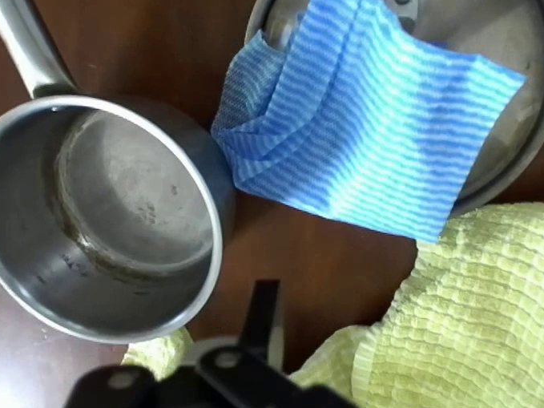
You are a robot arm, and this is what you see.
For a 10 inches opening, is the blue towel located at <357, 113> narrow enough? Answer yes or no.
Answer: yes
Tell me how far into the scene the yellow-green towel located at <475, 357> sits, measured from the camera. Round it. Write numbers in words.
Answer: fifteen inches
Where along the depth axis is the blue towel located at <357, 113>, counting from the camera? Round it. Write numbers in words.
Answer: thirteen inches
